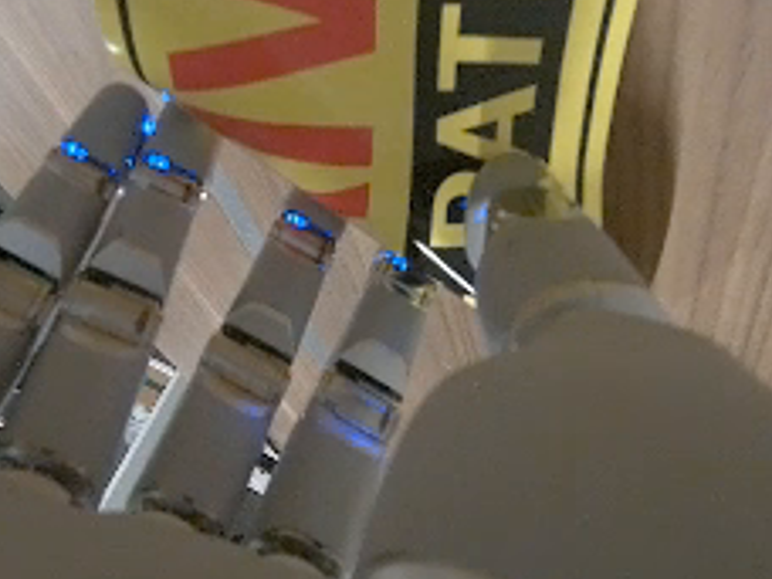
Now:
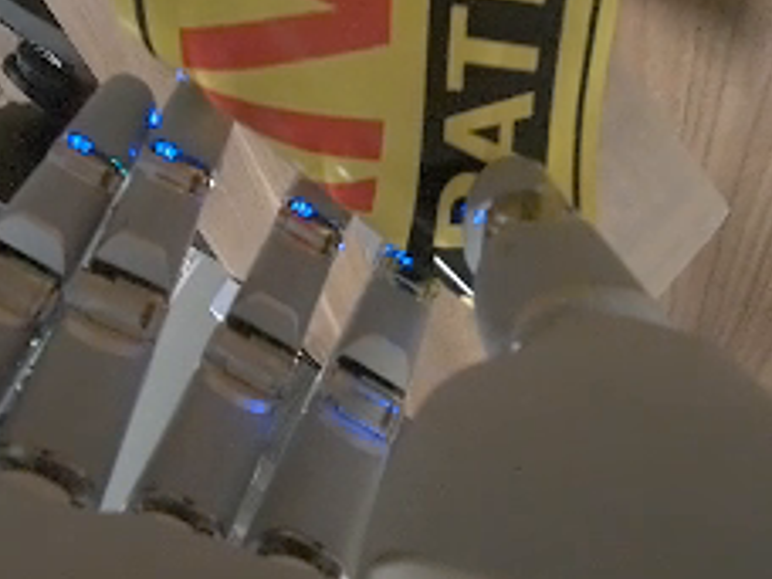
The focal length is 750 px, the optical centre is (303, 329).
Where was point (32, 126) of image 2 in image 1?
out of view
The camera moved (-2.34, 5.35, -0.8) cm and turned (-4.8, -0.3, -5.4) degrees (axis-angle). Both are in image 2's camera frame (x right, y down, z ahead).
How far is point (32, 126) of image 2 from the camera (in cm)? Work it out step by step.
In image 1: out of view, so can't triangulate
Depth ≈ 87.3 cm
